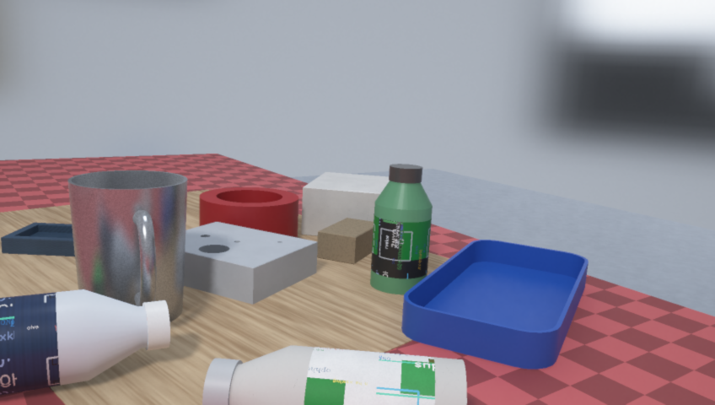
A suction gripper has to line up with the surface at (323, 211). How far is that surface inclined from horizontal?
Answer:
Around 90 deg
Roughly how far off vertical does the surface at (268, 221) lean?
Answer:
Around 0 deg
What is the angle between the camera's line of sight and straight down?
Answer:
Around 78 deg
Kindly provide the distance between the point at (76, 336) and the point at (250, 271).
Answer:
Around 17cm
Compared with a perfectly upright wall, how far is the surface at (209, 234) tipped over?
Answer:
Around 88 deg
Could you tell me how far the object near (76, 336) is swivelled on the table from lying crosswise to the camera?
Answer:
Around 26 deg
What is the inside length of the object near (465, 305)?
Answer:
Around 22cm
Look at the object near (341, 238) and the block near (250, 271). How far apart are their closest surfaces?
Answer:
Around 4cm
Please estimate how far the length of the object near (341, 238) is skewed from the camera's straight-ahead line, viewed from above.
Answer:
Around 22 deg
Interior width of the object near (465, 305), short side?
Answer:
Around 11cm
